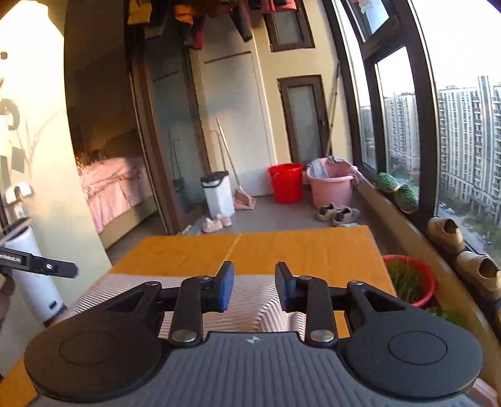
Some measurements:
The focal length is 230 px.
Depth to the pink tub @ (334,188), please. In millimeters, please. 1693 mm
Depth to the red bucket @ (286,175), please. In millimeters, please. 2008 mm
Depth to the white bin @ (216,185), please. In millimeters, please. 1885 mm
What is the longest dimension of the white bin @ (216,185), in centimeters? 35.2 cm
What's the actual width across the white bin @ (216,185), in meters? 0.235 m
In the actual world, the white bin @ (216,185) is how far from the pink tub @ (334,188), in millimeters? 941 mm
